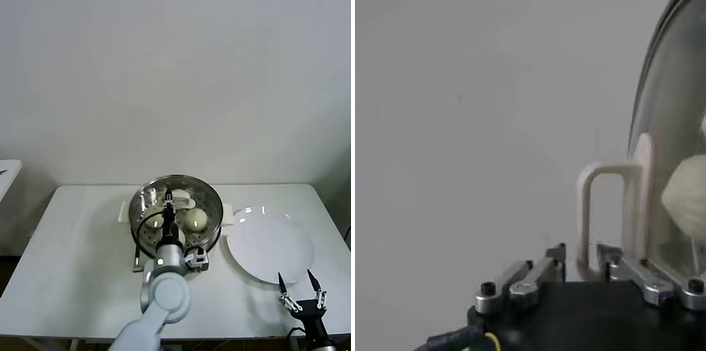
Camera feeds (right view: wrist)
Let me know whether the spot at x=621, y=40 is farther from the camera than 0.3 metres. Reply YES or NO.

YES

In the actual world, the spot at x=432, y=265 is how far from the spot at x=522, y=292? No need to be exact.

approx. 0.44 metres

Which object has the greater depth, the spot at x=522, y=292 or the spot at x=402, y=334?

the spot at x=402, y=334

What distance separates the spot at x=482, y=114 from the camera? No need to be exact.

approx. 0.51 metres

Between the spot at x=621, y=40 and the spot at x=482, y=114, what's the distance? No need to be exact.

approx. 0.25 metres

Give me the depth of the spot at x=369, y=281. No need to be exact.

approx. 0.56 metres

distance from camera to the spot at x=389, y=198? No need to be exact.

approx. 0.55 metres

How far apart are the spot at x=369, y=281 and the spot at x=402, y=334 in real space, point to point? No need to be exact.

approx. 0.11 metres

